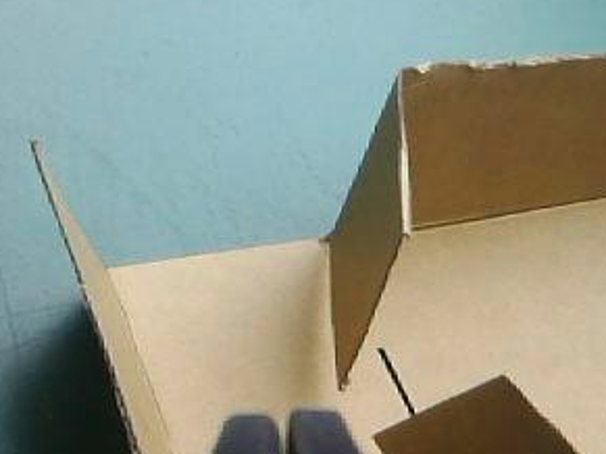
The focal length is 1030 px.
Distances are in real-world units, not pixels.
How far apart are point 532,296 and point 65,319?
0.207m

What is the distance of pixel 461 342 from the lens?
443mm

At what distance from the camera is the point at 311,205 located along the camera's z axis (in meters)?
0.493

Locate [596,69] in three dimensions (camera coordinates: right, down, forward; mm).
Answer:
(112, -60, 396)

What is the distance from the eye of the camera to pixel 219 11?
0.563 metres

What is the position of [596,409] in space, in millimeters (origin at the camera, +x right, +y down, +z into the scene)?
(124, 77, 443)

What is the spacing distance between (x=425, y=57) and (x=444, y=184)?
17.1cm

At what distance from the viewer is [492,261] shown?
0.476 metres

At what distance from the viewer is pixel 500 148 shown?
43.2 centimetres

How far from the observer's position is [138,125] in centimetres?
49.0

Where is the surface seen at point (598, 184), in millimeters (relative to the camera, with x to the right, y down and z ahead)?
(143, -21, 505)

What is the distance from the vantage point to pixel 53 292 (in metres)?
0.417

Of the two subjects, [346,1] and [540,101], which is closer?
[540,101]

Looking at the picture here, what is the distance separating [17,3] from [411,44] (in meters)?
0.222

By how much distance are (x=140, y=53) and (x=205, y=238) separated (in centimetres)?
12.0

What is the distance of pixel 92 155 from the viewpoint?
0.470 metres

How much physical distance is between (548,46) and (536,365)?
0.263m

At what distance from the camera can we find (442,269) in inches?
18.28

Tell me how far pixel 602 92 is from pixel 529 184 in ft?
0.233
